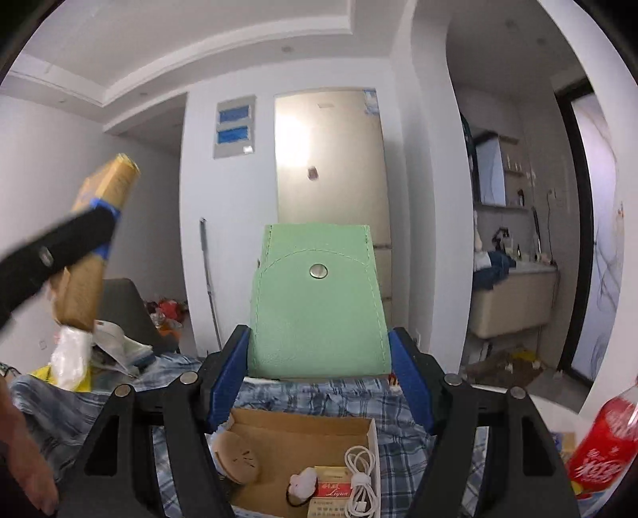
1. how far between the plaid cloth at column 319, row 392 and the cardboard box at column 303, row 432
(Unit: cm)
9.8 cm
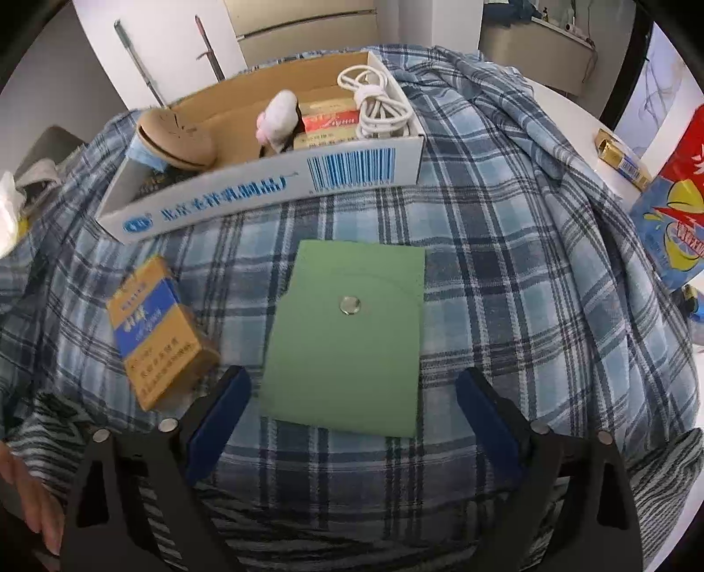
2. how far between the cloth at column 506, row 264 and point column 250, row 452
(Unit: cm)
16.9 cm
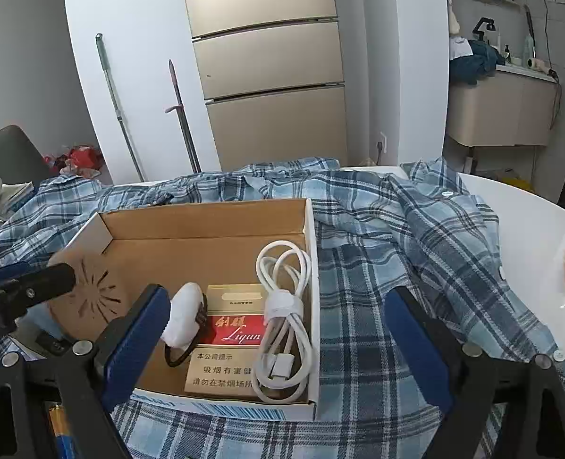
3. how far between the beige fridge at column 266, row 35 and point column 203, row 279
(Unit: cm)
92.1 cm
